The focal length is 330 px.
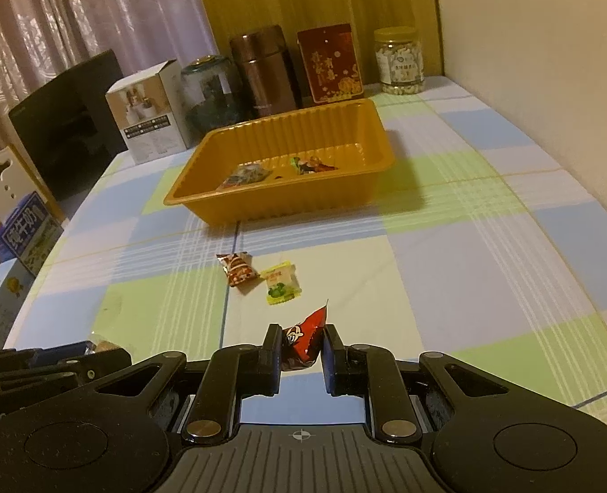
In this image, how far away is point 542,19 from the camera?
0.286 metres

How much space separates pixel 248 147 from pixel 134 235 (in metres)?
0.228

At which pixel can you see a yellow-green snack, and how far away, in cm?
(280, 284), 31.0 cm

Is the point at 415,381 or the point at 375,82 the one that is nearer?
the point at 415,381

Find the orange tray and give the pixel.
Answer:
[195,194]

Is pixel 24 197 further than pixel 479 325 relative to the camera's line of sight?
Yes

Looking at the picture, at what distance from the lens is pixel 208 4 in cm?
54.9

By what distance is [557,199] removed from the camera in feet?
1.042

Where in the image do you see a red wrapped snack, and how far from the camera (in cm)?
(304,336), 12.7 cm

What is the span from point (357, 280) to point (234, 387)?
0.803ft

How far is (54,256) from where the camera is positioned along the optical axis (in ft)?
1.552

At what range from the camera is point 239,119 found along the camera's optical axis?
0.647 metres

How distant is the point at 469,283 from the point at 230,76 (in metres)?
0.576

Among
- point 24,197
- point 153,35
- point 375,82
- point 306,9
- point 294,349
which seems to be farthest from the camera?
point 153,35

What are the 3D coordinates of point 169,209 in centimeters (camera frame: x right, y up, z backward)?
(-20.7, 5.7, -48.5)

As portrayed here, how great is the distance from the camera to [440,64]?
66.6 centimetres

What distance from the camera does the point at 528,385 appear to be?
0.191 metres

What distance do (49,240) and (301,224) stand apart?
2.998 feet

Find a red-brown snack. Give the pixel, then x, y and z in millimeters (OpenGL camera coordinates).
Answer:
[237,270], at (-66, -24, -329)

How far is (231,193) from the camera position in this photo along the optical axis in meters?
0.366

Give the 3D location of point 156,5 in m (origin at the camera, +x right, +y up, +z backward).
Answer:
(-0.676, 1.119, -1.129)
